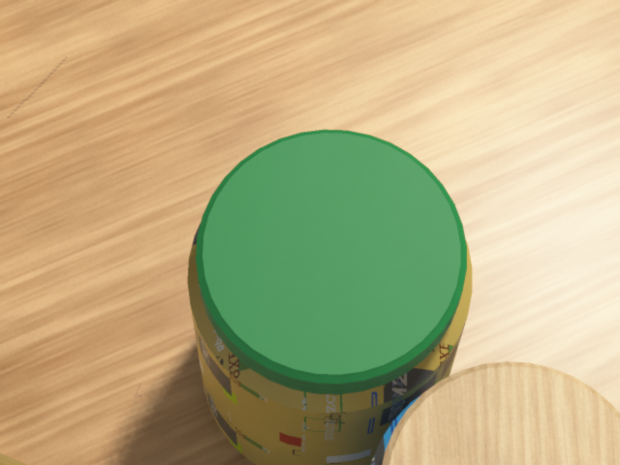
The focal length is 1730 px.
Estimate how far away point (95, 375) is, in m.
0.593
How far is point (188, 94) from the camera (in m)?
0.632
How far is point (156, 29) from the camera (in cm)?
64.2
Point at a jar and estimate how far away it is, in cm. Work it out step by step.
Position in the image: (325, 295)
Edge pixels: (189, 297), (471, 297)
Apparent span = 471 − 189 = 282 px
Real span ≈ 8.2 cm
Distance from the camera = focal length × real span ÷ apparent span = 1730 × 8.2 ÷ 282 = 50.3 cm
